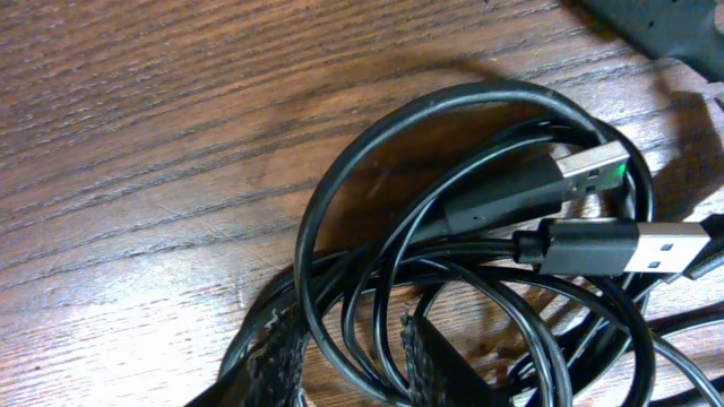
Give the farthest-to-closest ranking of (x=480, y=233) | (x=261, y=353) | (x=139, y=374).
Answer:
(x=139, y=374)
(x=480, y=233)
(x=261, y=353)

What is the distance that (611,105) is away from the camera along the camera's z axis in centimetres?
8.7

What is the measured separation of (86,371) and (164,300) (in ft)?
0.130

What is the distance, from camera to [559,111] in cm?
7.9

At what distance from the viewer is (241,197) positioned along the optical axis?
0.302 feet

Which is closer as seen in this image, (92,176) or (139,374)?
(92,176)

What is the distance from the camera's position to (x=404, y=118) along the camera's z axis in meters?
0.077

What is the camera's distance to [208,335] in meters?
0.109

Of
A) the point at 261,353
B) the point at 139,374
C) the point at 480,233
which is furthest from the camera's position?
the point at 139,374

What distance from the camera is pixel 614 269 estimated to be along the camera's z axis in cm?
8.5

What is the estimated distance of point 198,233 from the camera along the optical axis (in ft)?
0.314

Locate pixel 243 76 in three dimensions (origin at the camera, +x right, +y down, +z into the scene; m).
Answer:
(-0.026, -0.028, 0.081)

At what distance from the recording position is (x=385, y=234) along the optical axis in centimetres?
8.6

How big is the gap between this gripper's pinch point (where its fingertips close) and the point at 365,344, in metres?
0.016

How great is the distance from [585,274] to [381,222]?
0.165ft

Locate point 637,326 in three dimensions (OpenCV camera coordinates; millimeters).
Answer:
(68, 30, 90)

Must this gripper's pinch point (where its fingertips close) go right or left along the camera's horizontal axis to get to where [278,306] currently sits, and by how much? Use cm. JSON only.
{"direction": "left", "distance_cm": 2.1}

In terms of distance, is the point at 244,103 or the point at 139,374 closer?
the point at 244,103

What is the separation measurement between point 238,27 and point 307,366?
0.313ft

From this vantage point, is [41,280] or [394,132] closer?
[394,132]

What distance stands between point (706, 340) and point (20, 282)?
206 mm

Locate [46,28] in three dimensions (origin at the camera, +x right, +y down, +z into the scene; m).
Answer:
(-0.066, -0.037, 0.076)

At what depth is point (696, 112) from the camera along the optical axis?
8.8 centimetres

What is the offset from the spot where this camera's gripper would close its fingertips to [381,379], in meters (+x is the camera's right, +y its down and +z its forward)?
(0.006, 0.016, 0.009)

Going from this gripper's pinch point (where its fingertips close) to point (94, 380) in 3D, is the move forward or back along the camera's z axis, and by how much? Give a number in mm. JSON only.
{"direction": "forward", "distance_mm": 19}

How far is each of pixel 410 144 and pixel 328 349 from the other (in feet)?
0.183

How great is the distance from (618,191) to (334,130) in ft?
0.235
